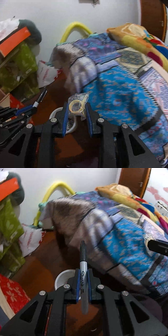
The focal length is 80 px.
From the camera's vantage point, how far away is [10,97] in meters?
0.456

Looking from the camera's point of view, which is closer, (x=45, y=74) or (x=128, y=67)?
(x=128, y=67)

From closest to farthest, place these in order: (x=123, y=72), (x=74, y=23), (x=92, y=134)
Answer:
(x=92, y=134) < (x=123, y=72) < (x=74, y=23)

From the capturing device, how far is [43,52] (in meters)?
0.934

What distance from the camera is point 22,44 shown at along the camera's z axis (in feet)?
1.331

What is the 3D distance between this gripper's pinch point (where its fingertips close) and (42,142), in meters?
0.087

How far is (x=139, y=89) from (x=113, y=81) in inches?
4.13

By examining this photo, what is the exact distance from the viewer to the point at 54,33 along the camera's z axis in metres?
0.853

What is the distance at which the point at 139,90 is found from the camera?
0.233 meters

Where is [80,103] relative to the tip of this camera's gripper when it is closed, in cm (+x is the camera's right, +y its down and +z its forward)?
(0.7, -0.7, 0.2)

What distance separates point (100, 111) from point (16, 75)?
2.316ft

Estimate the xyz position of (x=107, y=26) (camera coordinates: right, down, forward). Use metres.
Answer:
(0.487, -1.131, 1.222)

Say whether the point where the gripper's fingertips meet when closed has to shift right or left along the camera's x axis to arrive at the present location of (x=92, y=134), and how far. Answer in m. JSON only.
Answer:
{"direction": "right", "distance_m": 0.022}

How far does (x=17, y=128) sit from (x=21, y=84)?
2.526 ft

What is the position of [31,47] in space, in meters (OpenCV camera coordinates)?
(-0.651, -0.480, 0.783)

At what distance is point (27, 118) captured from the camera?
13.9 centimetres

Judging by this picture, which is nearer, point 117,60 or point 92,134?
point 92,134

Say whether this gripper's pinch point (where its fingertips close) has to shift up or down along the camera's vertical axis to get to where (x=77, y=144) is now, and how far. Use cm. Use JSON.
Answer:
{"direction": "down", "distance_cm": 44.3}

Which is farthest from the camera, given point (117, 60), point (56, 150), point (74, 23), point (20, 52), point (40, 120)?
point (74, 23)

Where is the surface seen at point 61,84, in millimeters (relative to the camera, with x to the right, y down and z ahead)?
(-260, 2, 914)

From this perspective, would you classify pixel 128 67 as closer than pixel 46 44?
Yes

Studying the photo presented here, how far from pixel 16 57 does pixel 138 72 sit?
2.505 ft

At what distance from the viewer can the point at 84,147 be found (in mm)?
487

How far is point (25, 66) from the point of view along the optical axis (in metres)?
0.504

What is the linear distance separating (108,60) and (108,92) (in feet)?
0.521

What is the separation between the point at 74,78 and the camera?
34.9cm

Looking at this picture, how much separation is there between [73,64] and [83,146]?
0.601 m
